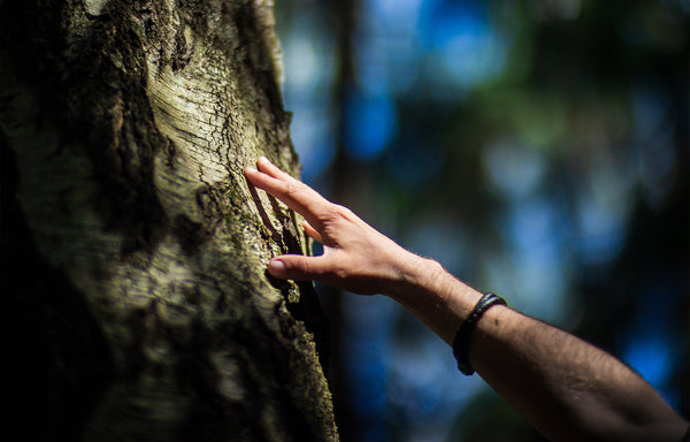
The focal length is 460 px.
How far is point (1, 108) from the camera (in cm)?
29.1
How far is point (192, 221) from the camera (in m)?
0.328
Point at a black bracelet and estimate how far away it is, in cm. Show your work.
Pixel: (469, 328)
Edge pixels: (458, 368), (489, 294)
Size in pixels = sqrt((489 - 458)^2 + (368 - 294)^2) = 80 px
Actual size: about 7.2 cm
Depth = focal length * actual size / size in pixels = 460 * 7.2 / 80 = 41.4 cm
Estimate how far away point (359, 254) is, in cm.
39.4
